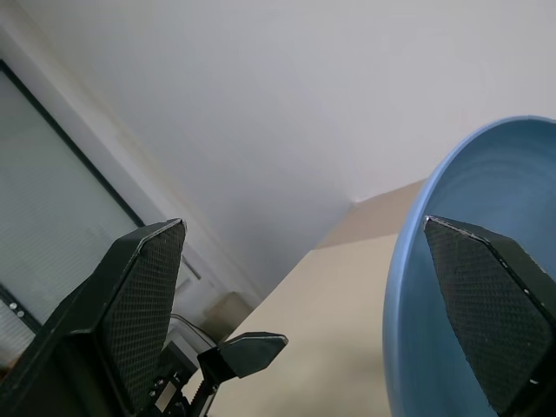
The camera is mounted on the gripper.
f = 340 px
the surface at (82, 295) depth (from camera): 6.0 centimetres
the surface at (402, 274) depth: 9.7 centimetres
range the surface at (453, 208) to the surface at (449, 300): 5.2 centimetres
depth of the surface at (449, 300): 8.9 centimetres
